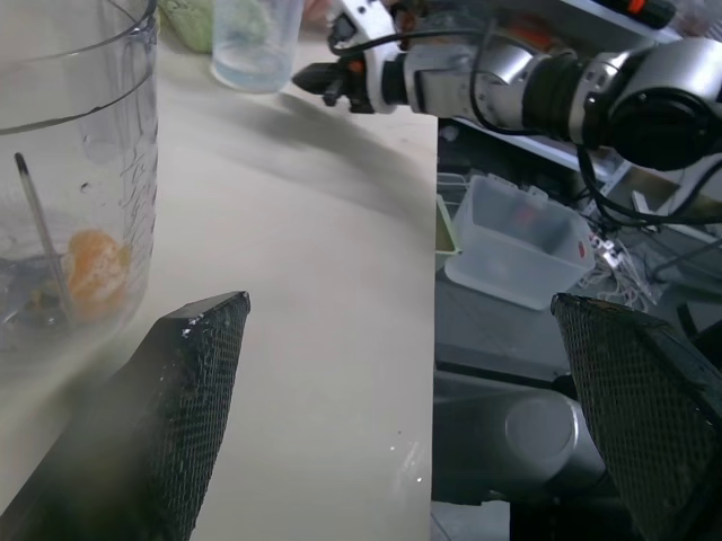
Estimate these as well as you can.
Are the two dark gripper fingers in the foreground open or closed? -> The two gripper fingers are open, with a wide gap between them.
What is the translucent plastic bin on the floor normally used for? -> Storing or carrying items
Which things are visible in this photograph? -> The view includes a pale tabletop, clear containers, a piece of orange fruit, a robotic arm, a translucent bin, cables and two dark gripper fingers.
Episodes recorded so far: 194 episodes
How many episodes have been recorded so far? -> A total of 194 episodes have been recorded so far.
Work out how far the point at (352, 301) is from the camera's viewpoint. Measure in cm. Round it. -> 32
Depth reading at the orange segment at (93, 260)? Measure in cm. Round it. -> 19
